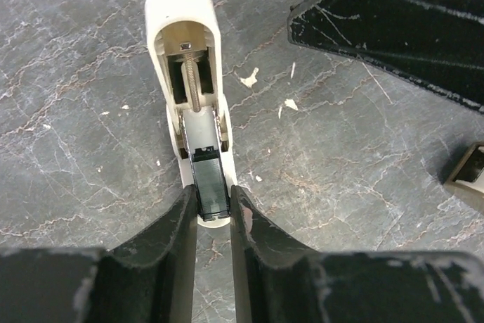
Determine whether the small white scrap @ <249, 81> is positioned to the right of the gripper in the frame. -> Yes.
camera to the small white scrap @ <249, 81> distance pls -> 155 millimetres from the camera.
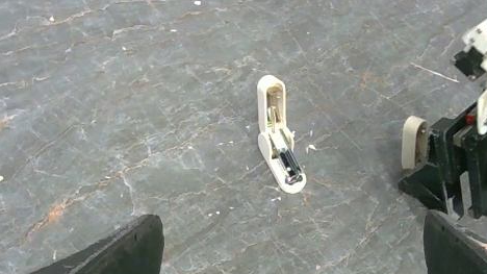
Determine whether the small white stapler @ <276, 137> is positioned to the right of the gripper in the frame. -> No.
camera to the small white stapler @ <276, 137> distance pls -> 437 millimetres from the camera.
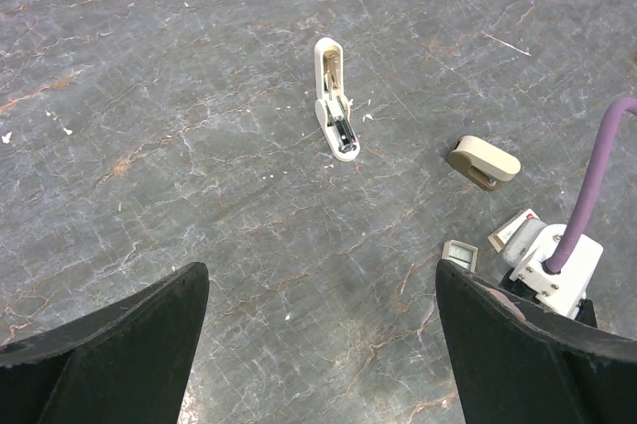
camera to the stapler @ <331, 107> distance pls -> 382 millimetres from the camera.
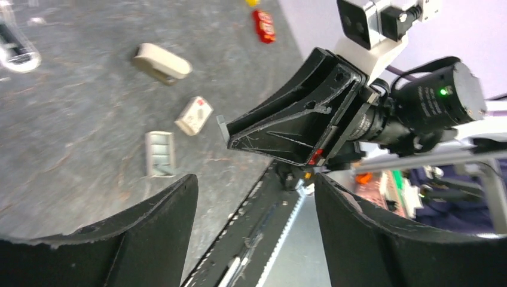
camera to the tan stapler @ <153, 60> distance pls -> 318 millimetres from the camera.
